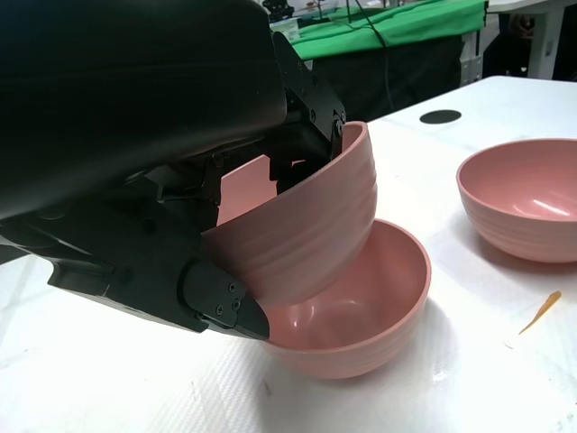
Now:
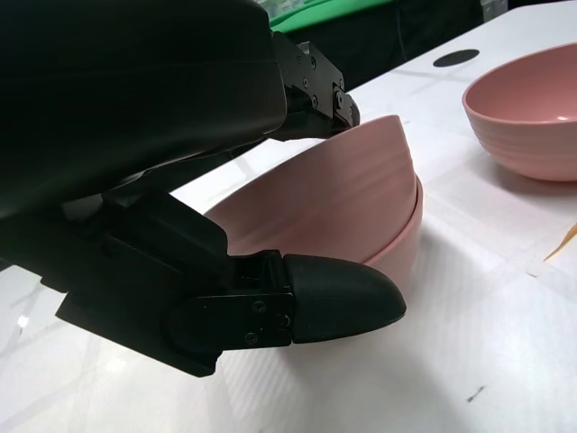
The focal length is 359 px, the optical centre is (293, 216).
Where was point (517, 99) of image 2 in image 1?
[499, 178]
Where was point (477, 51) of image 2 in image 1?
[459, 114]
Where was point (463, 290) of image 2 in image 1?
[450, 354]
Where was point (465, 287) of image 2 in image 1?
[452, 351]
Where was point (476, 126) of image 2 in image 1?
[466, 202]
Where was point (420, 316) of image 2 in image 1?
[413, 375]
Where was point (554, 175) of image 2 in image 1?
[529, 257]
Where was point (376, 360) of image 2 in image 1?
[374, 414]
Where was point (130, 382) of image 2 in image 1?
[129, 417]
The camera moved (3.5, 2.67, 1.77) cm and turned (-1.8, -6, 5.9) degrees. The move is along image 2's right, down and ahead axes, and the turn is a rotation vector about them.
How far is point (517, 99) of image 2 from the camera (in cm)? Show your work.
Same point in image 1: (499, 178)
Lens distortion: small
With the camera's turn undone = (499, 178) rotated by (1.8, 6, -5.9) degrees = (547, 139)
Disparity in y = 139 - 99 = 40 px
Pixels from centre = 139 - 216 = -77 px
Depth = (focal length * move down - pixels from centre * move ahead) / disparity = (359 * 2.67 - (-77) * 1.77) / 40 = (958.53 - (-136.29)) / 40 = 1094.82 / 40 = 27.4 cm
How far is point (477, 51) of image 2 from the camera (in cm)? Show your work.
Same point in image 1: (459, 114)
Lens distortion: small
With the camera's turn undone = (459, 114) rotated by (1.8, 6, -5.9) degrees = (496, 76)
Disparity in y = 76 - 51 = 25 px
Pixels from centre = 76 - 216 = -140 px
Depth = (focal length * move down - pixels from centre * move ahead) / disparity = (359 * 2.67 - (-140) * 1.77) / 25 = (958.53 - (-247.8)) / 25 = 1206.33 / 25 = 48.3 cm
